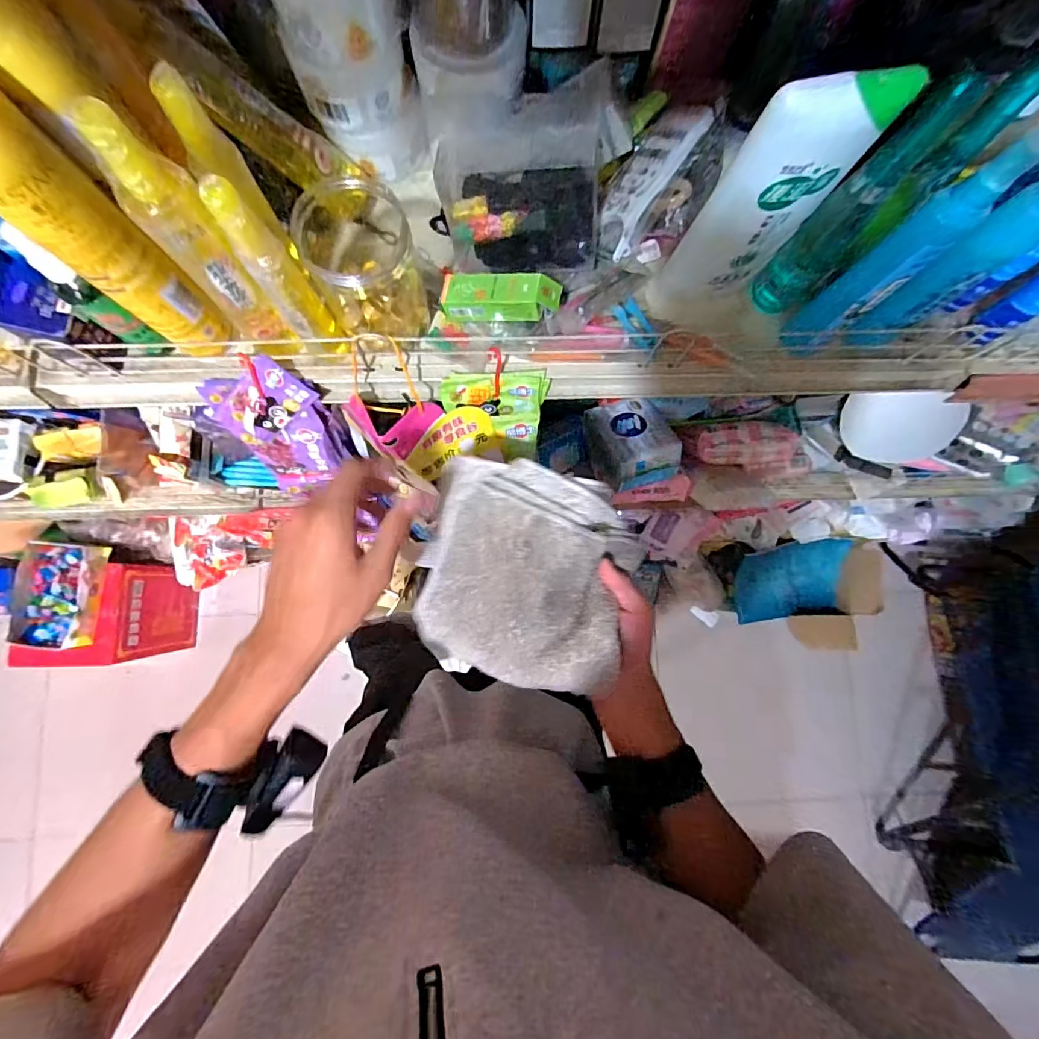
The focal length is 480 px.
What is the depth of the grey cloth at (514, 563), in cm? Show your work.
Edge pixels: (551, 470), (503, 682)
True size ≈ 18.4 cm
Apparent size = √((551 − 503)² + (682 − 470)²) = 217 px
Depth = focal length × true size ÷ apparent size = 480 × 18.4 ÷ 217 = 40.7 cm
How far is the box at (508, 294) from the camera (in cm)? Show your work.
Edge pixels: (439, 298), (561, 298)
True size ≈ 10.9 cm
Apparent size = 561 − 439 = 122 px
Depth = focal length × true size ÷ apparent size = 480 × 10.9 ÷ 122 = 42.9 cm
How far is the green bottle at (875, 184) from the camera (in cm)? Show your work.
Edge pixels: (971, 72), (760, 314)
True size ≈ 25.4 cm
Apparent size = √((971 − 760)² + (314 − 72)²) = 321 px
Depth = focal length × true size ÷ apparent size = 480 × 25.4 ÷ 321 = 38.0 cm
